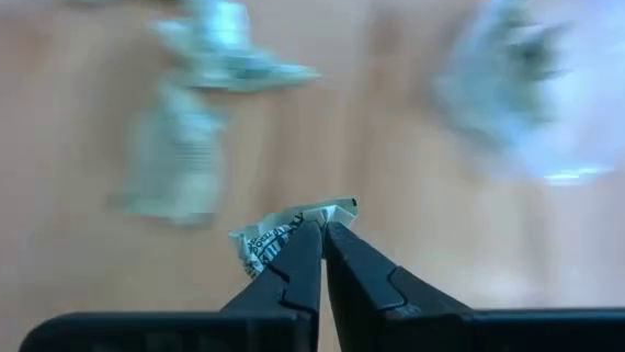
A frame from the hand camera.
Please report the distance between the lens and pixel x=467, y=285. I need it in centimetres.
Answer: Approximately 18.8 cm
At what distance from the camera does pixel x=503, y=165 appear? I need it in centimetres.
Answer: Approximately 22.0 cm
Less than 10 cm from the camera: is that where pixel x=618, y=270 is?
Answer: Nope
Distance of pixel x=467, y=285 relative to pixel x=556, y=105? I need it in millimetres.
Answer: Approximately 153 mm
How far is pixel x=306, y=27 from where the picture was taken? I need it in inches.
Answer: Approximately 7.2 in
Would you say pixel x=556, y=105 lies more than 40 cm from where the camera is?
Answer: Nope
